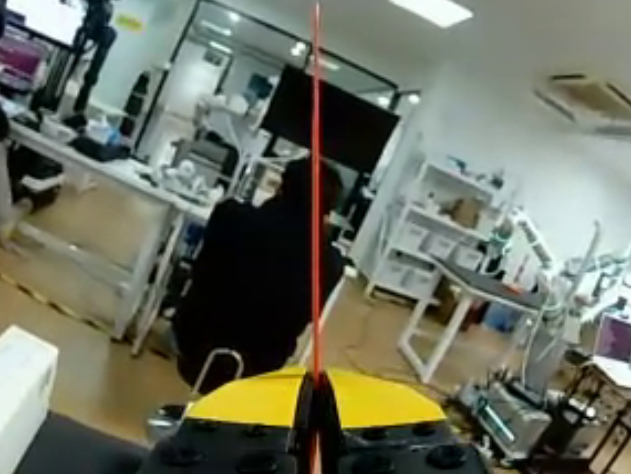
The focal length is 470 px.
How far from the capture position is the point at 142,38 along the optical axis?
464.7cm

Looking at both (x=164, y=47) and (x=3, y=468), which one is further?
(x=164, y=47)

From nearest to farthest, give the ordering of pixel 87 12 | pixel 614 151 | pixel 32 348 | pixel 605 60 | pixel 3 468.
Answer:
pixel 3 468 < pixel 32 348 < pixel 87 12 < pixel 605 60 < pixel 614 151

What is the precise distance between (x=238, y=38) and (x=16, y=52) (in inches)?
120.26

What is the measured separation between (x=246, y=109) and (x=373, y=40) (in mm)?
2578

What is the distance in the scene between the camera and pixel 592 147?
4.560 meters

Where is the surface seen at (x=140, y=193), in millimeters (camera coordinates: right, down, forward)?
(-713, -162, 1807)

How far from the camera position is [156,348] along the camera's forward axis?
210.0 centimetres

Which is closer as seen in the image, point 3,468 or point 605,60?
point 3,468

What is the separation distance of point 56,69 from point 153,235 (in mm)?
1696

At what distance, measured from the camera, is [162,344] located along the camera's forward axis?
85.12 inches

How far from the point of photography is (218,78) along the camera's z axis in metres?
4.754

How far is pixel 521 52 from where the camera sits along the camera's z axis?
3454 mm

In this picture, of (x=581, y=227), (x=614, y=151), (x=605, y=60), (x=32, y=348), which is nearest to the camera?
(x=32, y=348)

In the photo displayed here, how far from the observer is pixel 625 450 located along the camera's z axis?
2810 millimetres

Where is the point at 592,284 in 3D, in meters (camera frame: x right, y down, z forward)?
(2.098, 0.430, 3.116)

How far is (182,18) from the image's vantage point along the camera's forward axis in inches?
181.15

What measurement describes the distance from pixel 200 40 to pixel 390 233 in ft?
9.551

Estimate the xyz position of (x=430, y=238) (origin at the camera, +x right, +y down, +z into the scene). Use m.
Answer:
(1.180, 0.027, 4.715)

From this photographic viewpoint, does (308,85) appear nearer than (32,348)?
No

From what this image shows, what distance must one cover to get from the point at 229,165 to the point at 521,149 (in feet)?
10.843

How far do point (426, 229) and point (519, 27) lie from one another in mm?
2258

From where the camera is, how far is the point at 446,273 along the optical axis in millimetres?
3145
